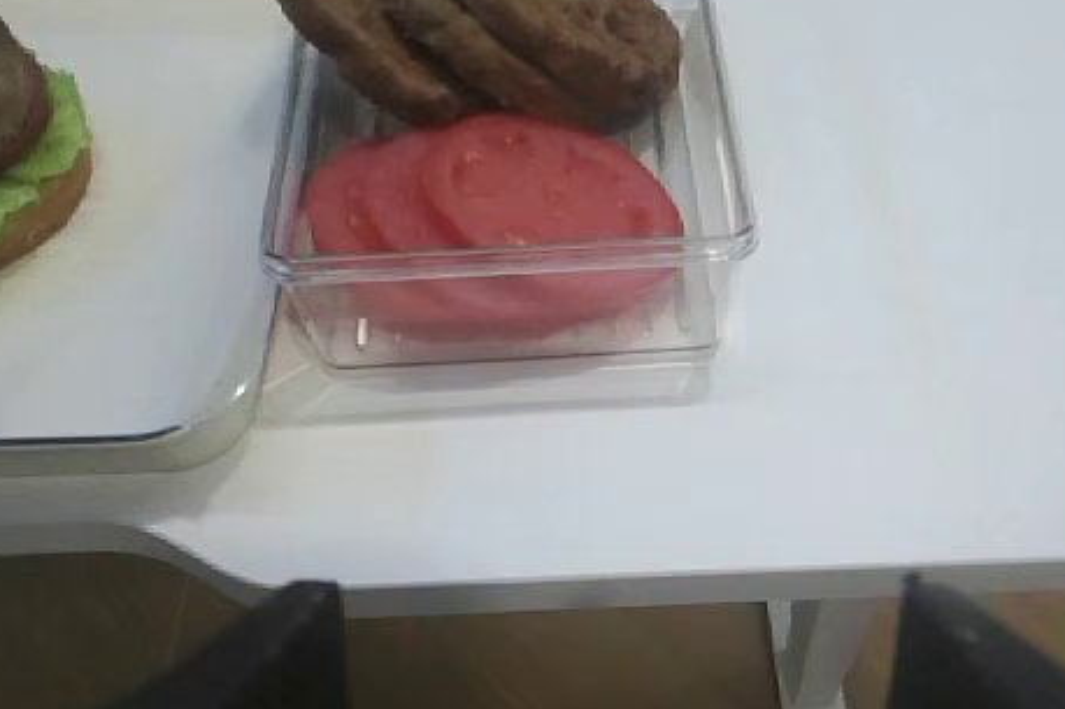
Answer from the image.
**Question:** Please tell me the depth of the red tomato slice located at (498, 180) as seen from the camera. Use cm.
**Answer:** 34.6 cm

